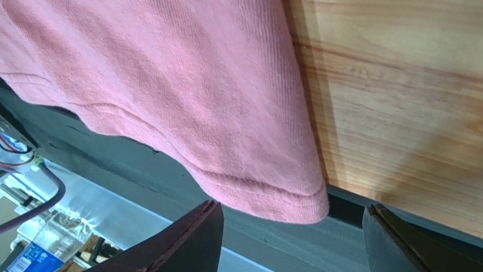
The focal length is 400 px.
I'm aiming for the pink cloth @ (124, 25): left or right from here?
left

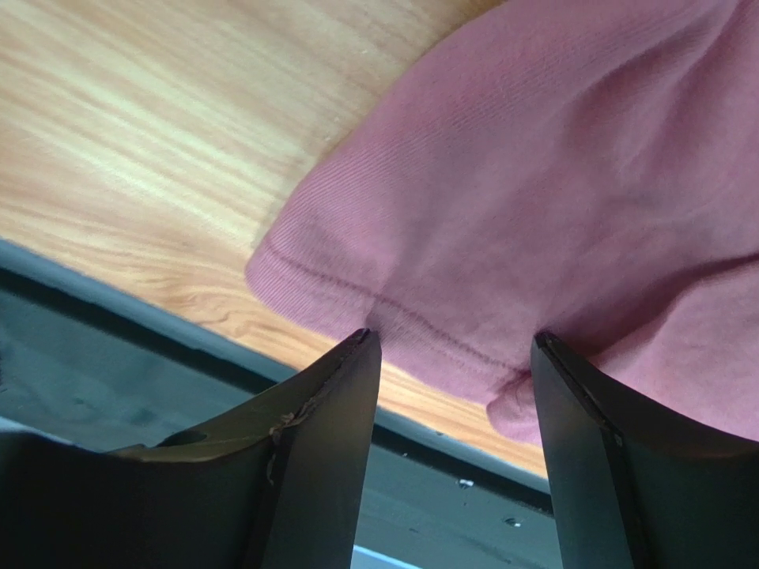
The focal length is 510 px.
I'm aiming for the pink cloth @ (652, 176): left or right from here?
right

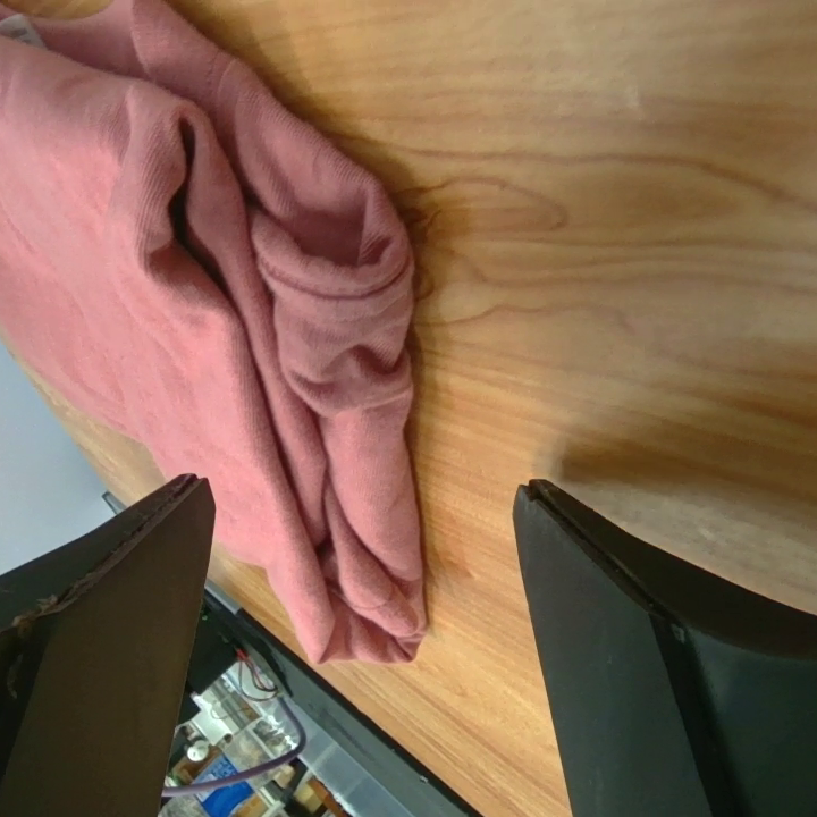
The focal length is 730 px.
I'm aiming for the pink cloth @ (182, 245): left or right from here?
left

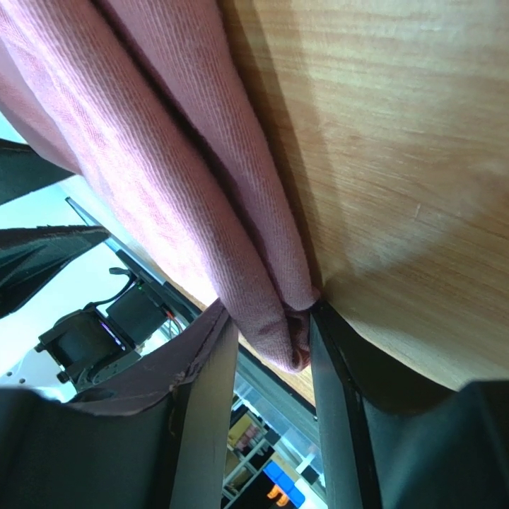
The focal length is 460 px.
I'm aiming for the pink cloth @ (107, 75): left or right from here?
left

